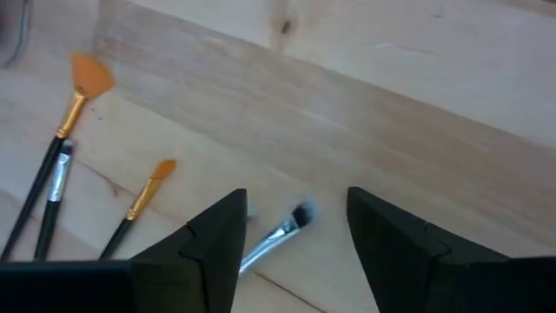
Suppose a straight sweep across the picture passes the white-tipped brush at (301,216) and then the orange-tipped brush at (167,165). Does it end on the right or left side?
left
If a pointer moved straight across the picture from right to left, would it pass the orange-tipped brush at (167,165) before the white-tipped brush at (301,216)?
no
